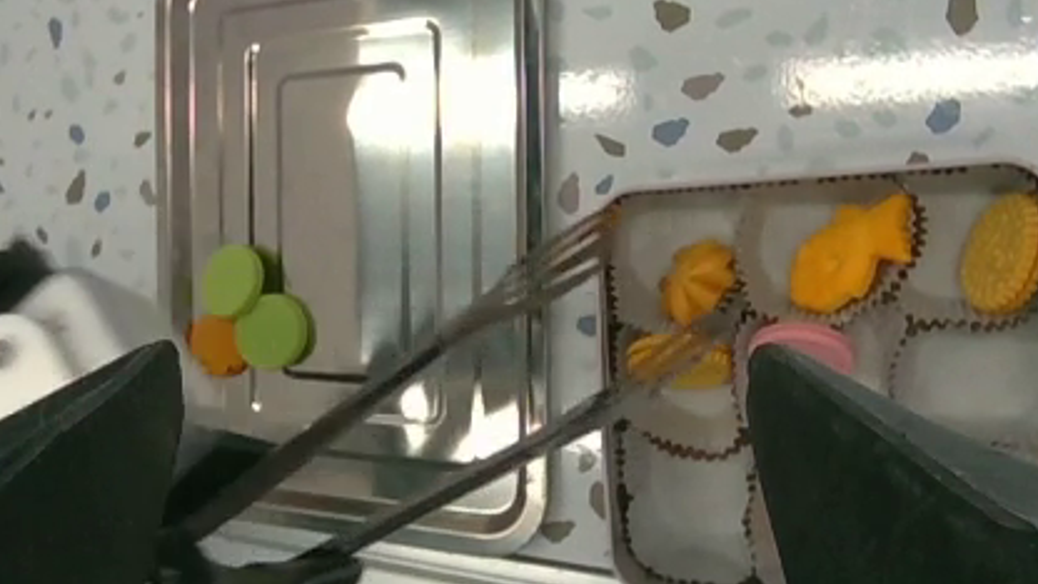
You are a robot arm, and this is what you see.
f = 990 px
Q1. Which way, left or right in the image, would the orange round sandwich cookie at (1009,240) be shoved if the orange fish-shaped cookie at (837,260) were pushed straight into it?
A1. right

Q2. Cutting the photo along a vertical line between the orange fish-shaped cookie at (837,260) and the orange round sandwich cookie at (1009,240), which half, right or left, would the orange round sandwich cookie at (1009,240) end up in?
A2. right

